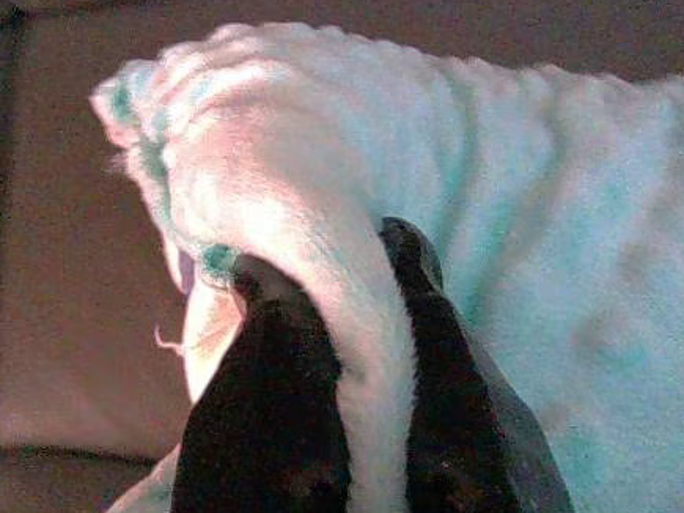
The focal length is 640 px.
1. If you measured from the camera, would the surface at <640, 472> or the surface at <220, 406> be closer?
surface at <220, 406>
2. If you measured from the camera, would the surface at <348, 302> or the surface at <129, 389> be closer?
surface at <348, 302>
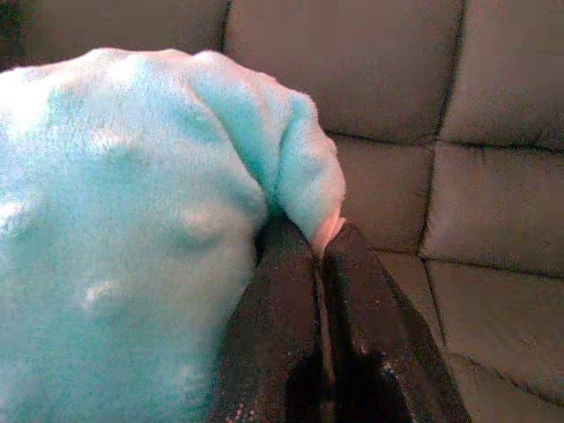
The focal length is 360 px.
3. If you measured from the camera, would the surface at <385, 174> or the surface at <99, 355> be closer?
surface at <99, 355>
4. If you measured from the camera, would the surface at <454, 293> or the surface at <223, 67> be closer?
surface at <223, 67>
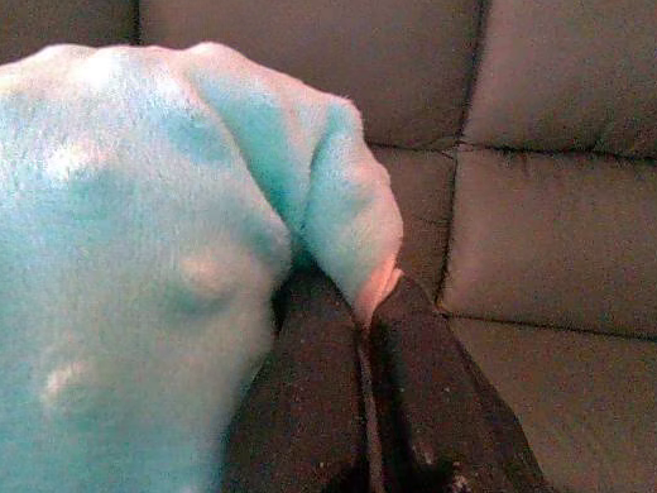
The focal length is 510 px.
5. If you measured from the camera, would the surface at <82, 387> or the surface at <518, 140> be closer?
surface at <82, 387>
6. If you measured from the camera, would the surface at <327, 61> or the surface at <319, 424> be closer?
surface at <319, 424>
